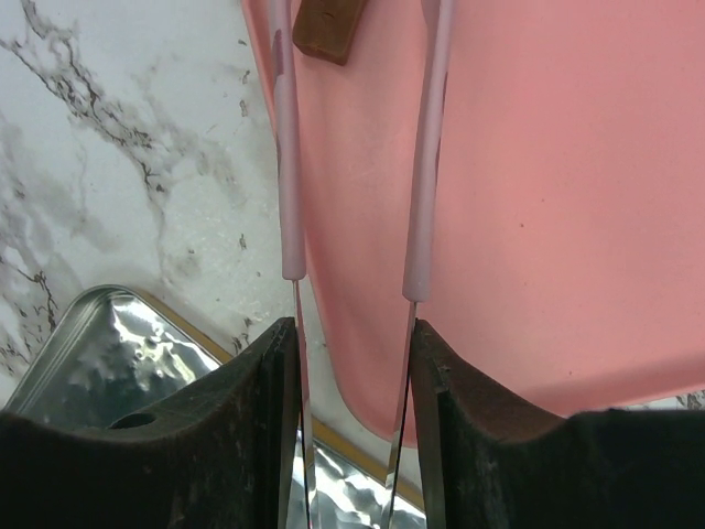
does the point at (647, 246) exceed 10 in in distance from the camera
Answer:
no
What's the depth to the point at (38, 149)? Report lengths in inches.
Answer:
8.0 in
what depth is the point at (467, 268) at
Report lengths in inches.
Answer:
7.4 in
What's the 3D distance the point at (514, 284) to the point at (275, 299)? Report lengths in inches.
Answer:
3.8 in
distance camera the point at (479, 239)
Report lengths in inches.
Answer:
7.4 in
